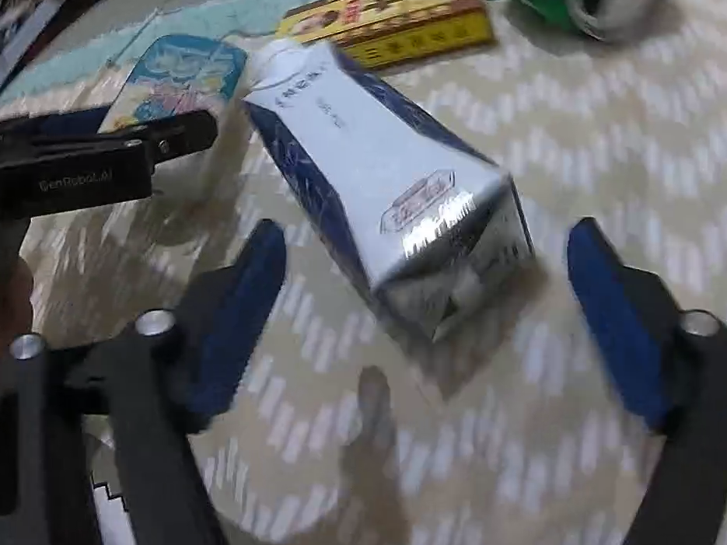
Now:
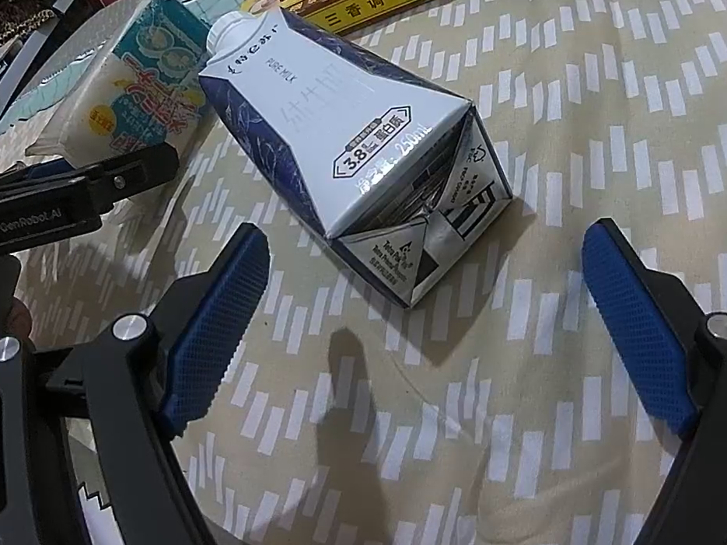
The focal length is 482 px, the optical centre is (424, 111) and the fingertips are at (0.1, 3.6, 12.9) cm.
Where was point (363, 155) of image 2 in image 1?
[409, 212]
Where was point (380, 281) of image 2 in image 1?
[408, 319]
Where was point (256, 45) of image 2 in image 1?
[304, 80]
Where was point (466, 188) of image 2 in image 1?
[494, 243]
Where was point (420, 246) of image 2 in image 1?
[448, 290]
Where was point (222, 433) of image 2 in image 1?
[246, 439]
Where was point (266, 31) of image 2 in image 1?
[314, 67]
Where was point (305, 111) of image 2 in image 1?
[354, 160]
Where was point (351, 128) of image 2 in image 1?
[398, 185]
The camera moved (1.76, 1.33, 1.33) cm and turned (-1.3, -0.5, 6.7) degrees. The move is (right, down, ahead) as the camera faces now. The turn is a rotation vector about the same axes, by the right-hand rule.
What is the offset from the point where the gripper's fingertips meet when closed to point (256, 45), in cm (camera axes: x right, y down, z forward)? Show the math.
In image 1: (304, 80)
Lens distortion: too large to triangulate
Depth ≈ 16.7 cm
Right of the camera ≈ -6.2 cm
Down from the camera ≈ -2.4 cm
From the fingertips = (right, down, depth) - fingertips = (-6.2, -2.4, 16.7) - (0.1, 3.6, 12.9) = (-6.3, -6.0, 3.8) cm
Between the fingers? no
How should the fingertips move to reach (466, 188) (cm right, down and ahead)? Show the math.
In image 1: (494, 243)
Lens distortion: too large to triangulate
Depth ≈ 12.1 cm
Right of the camera = (x - centre x) · depth / focal length = (466 - 424) · 12.1 / 482 = 1.1 cm
Down from the camera = (y - centre y) · depth / focal length = (188 - 111) · 12.1 / 482 = 1.9 cm
From the fingertips = (right, down, depth) - fingertips = (1.1, 1.9, 12.1) - (0.1, 3.6, 12.9) = (1.0, -1.7, -0.8) cm
Between the fingers? no
